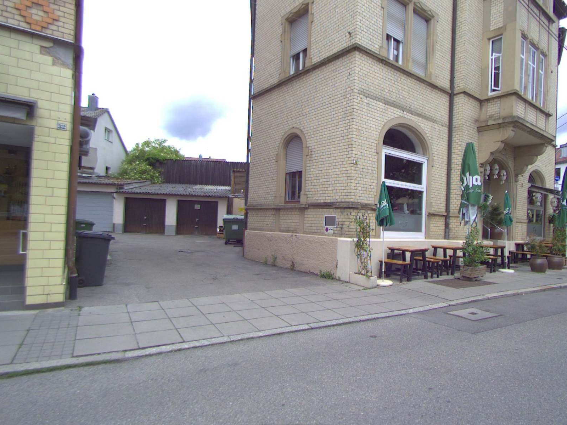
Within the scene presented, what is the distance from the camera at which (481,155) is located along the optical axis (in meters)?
11.4

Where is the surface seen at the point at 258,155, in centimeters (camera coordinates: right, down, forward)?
(-85, -186, 1192)

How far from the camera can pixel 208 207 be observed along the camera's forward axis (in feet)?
73.4

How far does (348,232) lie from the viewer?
8.56 m

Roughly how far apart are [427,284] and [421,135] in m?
4.67

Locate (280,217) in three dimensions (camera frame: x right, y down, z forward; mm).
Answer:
(-98, 157, 10741)

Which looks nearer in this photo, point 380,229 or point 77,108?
point 77,108

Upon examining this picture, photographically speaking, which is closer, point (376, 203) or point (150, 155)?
point (376, 203)

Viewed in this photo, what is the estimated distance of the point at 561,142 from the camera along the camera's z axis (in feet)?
153

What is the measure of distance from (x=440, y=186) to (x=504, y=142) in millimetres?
4187

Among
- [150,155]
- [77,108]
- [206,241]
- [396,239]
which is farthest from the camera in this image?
[150,155]

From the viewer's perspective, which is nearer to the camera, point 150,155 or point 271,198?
point 271,198

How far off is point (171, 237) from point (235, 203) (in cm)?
536

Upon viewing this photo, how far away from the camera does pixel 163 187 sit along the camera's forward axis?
23.1 metres

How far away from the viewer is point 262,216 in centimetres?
1157

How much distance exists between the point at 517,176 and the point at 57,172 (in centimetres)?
1528

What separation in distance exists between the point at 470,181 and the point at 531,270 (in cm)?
395

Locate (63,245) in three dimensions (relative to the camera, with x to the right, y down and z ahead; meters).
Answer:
(-3.49, 0.51, 5.66)

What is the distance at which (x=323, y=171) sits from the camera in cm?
929

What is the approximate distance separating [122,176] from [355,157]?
23.1m

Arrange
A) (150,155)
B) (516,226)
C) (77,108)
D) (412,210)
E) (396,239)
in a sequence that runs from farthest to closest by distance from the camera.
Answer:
(150,155), (516,226), (412,210), (396,239), (77,108)

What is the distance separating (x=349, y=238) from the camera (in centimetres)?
838

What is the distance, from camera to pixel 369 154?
29.5 ft
